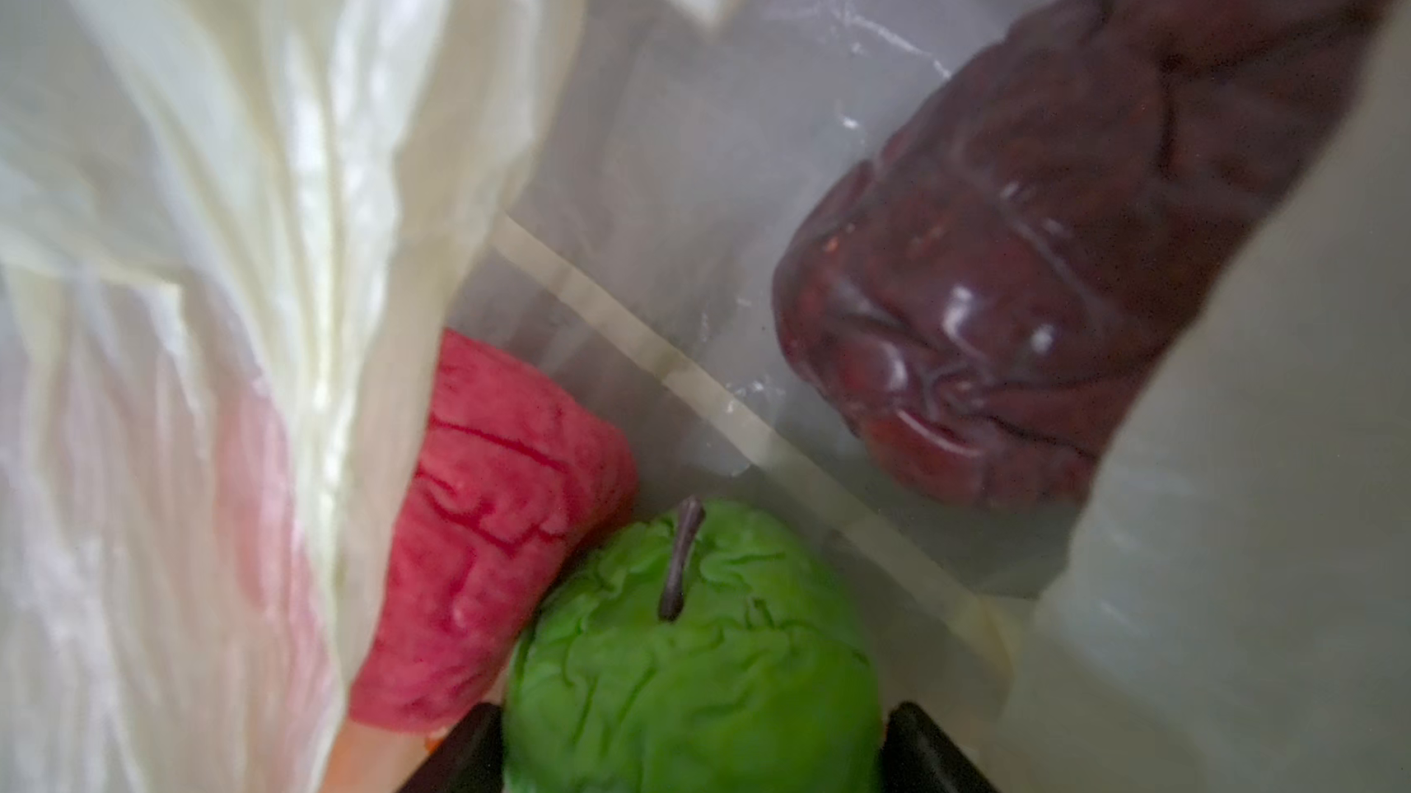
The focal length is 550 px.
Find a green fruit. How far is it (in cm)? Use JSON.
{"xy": [692, 735], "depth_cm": 7.6}
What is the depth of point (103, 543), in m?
0.065
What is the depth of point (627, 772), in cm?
7.5
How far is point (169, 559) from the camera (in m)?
0.068
